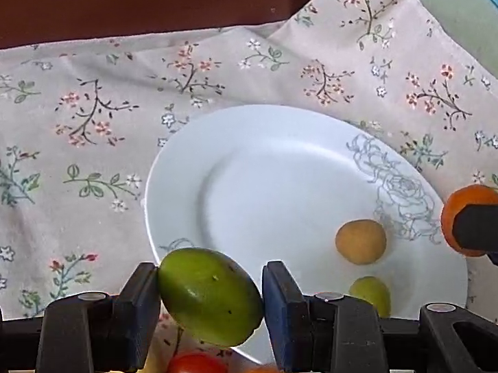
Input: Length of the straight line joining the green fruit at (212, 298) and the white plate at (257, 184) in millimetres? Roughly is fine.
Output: 185 mm
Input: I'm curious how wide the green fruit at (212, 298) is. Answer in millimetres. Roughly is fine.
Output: 34 mm
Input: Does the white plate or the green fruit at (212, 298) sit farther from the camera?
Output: the white plate
